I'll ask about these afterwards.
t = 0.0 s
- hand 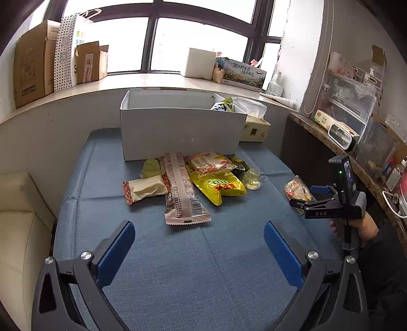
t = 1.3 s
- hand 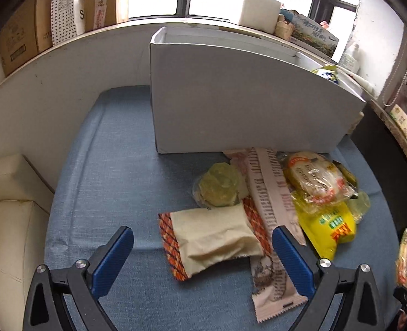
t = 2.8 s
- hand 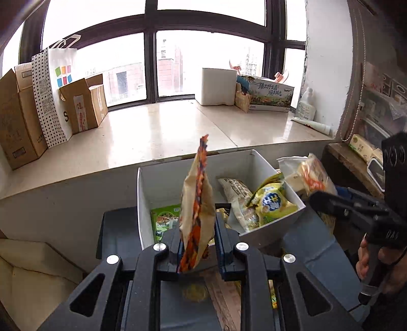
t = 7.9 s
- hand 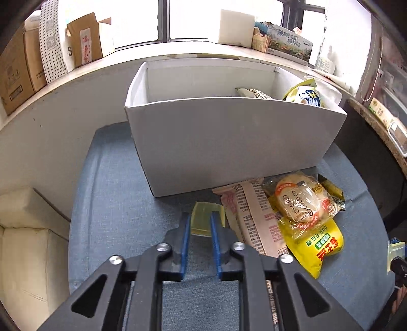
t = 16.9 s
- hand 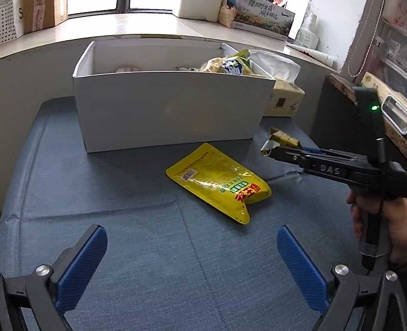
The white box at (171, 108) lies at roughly 269 mm from the camera.
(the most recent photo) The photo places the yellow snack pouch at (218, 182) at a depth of 259 mm.
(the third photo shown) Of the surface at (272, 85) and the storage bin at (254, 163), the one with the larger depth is the surface at (272, 85).
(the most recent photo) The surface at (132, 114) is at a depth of 254 mm.
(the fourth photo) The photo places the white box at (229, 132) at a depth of 133 mm.
